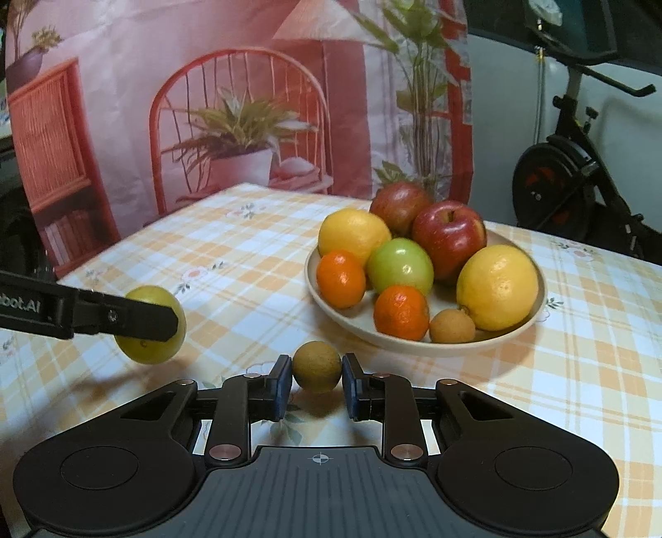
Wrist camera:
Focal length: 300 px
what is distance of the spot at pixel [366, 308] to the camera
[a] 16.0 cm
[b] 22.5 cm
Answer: [b]
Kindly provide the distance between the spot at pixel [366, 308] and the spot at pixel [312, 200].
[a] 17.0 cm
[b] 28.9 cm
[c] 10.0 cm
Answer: [b]
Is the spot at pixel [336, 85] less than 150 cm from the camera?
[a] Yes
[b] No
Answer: [a]
